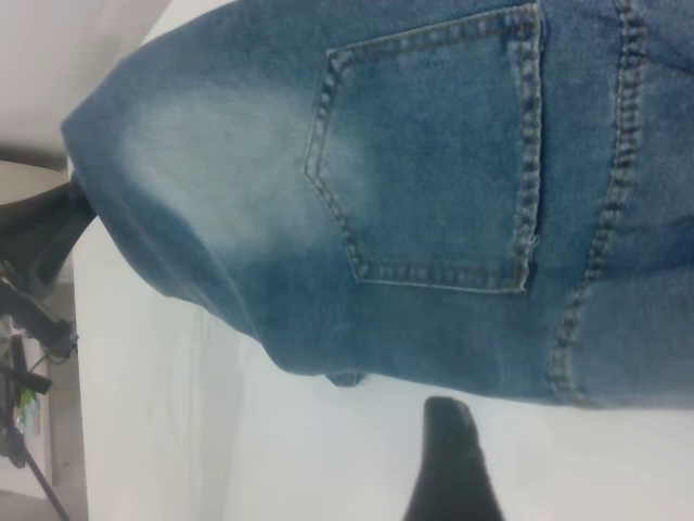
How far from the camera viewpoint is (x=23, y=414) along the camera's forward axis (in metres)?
1.764

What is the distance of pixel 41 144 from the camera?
1.026m

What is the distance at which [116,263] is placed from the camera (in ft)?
2.593

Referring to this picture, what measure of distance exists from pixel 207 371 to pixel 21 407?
1421 mm

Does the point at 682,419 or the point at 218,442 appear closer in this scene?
the point at 682,419

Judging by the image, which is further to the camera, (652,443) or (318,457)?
(318,457)

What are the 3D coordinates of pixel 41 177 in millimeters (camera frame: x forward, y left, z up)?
(1033, 465, 139)

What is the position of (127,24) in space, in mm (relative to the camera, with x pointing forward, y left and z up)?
(746, 240, 272)

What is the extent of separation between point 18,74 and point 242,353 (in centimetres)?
52.3

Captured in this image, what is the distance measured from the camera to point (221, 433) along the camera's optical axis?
577mm

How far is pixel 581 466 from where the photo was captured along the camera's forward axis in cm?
28.8

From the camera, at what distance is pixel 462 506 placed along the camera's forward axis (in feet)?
0.290

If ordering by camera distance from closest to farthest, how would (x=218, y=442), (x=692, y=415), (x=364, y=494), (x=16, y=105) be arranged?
(x=692, y=415) < (x=364, y=494) < (x=218, y=442) < (x=16, y=105)

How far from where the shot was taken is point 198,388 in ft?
2.008

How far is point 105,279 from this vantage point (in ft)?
2.695

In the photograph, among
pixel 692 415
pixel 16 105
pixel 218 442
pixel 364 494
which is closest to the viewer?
pixel 692 415

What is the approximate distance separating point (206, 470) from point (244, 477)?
7.4 centimetres

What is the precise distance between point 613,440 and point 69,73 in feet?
2.580

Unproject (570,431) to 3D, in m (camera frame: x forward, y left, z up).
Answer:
(0.291, -0.100, -0.072)

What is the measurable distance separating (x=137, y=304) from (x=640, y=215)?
0.600m

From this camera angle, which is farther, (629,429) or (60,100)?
(60,100)

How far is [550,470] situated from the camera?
0.299 metres

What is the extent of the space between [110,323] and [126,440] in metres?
0.142
